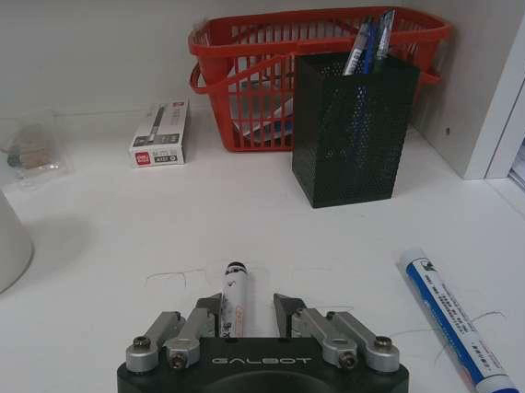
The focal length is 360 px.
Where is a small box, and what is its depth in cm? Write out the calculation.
Position in the image: (160, 134)
Endpoints: (134, 133), (183, 133)
Size in pixels = 183 - 134 = 49 px
True size ≈ 5.8 cm
Distance = focal length * true size / size in pixels = 360 * 5.8 / 49 = 42.6 cm
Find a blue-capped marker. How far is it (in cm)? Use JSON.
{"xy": [452, 340], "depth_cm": 18.9}
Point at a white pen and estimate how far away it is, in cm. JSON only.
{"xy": [236, 290], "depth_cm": 22.5}
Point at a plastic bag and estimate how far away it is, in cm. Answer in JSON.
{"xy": [29, 153], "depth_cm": 41.4}
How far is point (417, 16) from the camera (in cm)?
38.8
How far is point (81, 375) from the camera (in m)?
0.200
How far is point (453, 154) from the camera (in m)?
0.343
